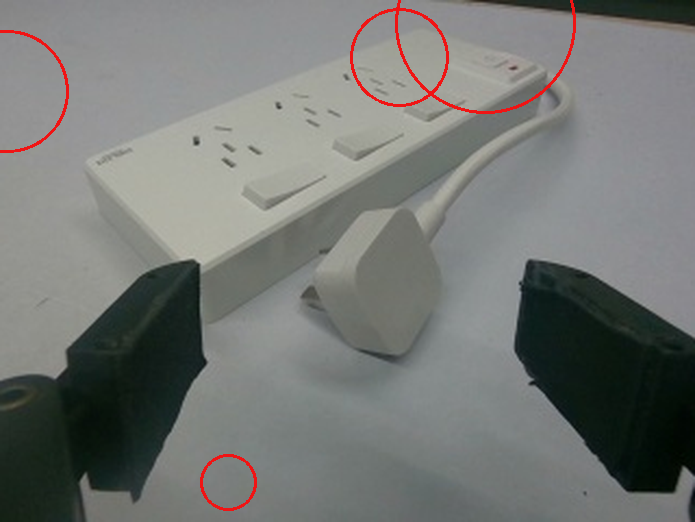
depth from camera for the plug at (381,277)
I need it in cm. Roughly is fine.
~13 cm
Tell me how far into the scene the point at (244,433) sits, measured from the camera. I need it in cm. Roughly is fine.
~13 cm
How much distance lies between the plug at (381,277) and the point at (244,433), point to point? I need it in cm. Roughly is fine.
~6 cm
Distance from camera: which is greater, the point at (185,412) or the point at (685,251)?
The point at (685,251)
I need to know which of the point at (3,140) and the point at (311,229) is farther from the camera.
The point at (3,140)
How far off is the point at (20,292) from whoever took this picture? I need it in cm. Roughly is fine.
~16 cm
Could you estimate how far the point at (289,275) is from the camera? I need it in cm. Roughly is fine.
~17 cm
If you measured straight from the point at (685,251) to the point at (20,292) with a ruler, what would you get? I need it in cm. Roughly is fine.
~25 cm
